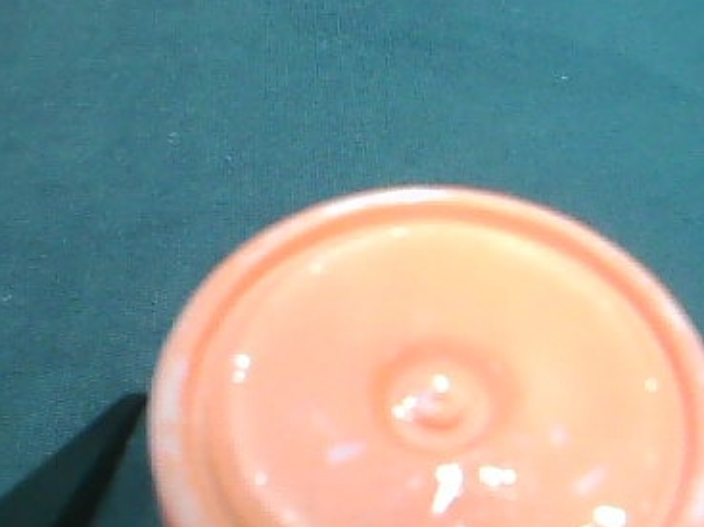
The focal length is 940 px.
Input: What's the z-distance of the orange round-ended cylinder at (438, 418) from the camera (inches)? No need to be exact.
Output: I'd say 3 in.
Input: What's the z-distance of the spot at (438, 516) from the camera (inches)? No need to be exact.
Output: I'd say 3 in.
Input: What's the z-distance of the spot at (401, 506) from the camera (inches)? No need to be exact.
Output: I'd say 3 in.
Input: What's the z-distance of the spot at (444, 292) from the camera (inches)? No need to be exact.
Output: I'd say 4 in.
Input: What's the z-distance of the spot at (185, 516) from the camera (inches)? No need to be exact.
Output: I'd say 3 in.
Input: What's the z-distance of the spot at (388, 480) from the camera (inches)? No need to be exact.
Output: I'd say 3 in.
